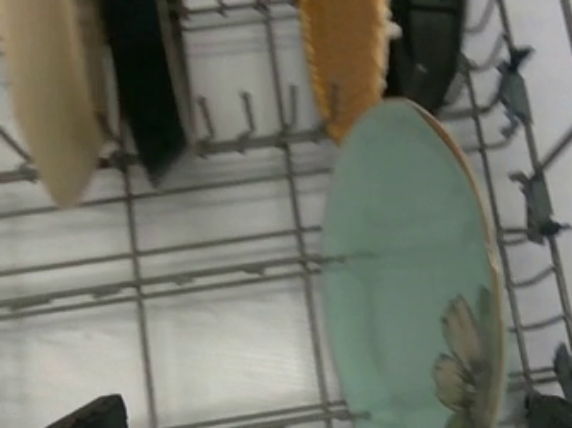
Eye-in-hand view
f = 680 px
(1) gripper to the point @ column 137, row 31: go left or go right? Format: JSON
Solution: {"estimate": "left"}
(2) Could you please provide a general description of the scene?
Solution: The photo looks down into a wire rack holding several plates on edge. A pale green plate stands on the right, while cream, dark and orange items are partly visible along the top. A pale surface can be seen beneath the wires.
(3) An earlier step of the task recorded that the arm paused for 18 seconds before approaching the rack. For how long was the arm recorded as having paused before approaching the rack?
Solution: The arm was recorded as having paused for 18 seconds.
(4) how much to nudge the hand left or right for the mint green plate @ column 403, row 305
Use cm. Format: JSON Count right as positive.
Solution: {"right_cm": 4.0}
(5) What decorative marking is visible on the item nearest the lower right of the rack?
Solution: It bears a flower-like design with greyish-brown petals.
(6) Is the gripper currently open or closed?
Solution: It appears open.
